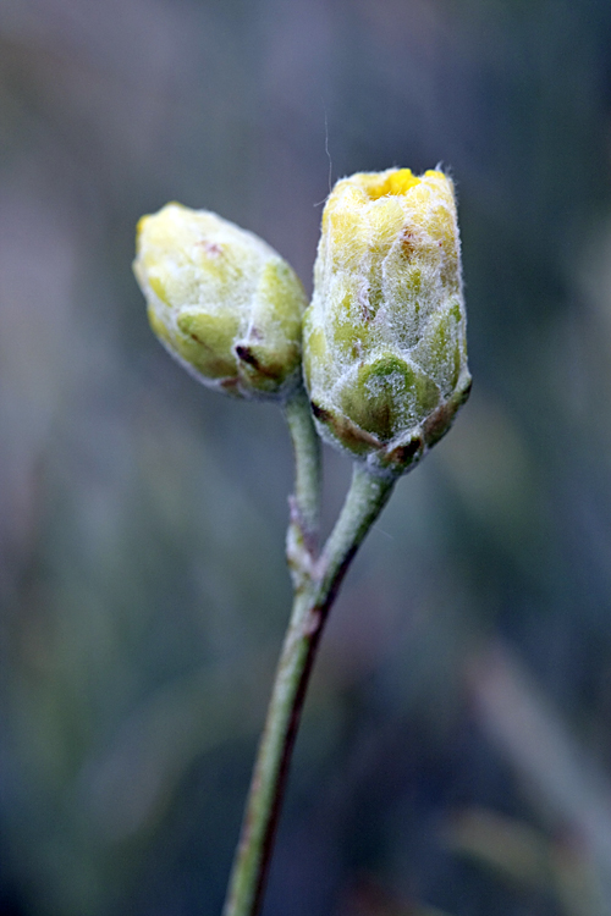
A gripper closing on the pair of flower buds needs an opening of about 14 millimeters.
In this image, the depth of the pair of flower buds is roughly 51 millimeters.
